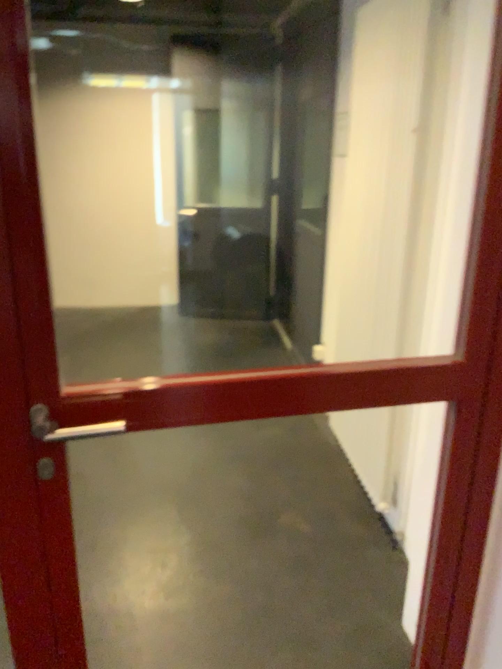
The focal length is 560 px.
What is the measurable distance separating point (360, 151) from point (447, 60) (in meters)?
0.56

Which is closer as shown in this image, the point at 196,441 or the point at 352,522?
the point at 352,522

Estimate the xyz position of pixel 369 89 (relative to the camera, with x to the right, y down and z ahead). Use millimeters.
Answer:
(455, -914, 2166)

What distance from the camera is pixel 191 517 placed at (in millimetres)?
2469

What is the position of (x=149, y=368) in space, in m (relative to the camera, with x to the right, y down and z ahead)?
(-0.72, 0.30, 4.03)

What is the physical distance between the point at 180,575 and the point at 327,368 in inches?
53.3

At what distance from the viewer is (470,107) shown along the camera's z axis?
5.27 feet

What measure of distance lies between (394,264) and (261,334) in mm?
2698

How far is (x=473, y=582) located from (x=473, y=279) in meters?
0.77

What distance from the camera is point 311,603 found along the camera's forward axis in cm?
202

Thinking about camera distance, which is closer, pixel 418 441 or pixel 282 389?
pixel 282 389

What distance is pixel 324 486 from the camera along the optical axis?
107 inches

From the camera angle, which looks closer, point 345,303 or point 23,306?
point 23,306

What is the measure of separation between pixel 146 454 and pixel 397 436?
1.37m

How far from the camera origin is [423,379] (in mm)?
1197

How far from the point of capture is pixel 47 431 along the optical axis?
107 cm

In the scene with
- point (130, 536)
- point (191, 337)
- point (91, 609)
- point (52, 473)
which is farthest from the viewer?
point (191, 337)

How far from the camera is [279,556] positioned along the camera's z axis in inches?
88.4

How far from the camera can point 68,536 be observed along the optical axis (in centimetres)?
118

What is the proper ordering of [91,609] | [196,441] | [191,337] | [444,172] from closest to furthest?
[444,172], [91,609], [196,441], [191,337]

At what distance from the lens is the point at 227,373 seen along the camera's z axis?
1124 millimetres

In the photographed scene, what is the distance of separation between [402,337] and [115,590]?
141cm

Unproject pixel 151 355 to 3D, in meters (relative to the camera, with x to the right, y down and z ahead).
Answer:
(-0.76, 0.22, 4.36)
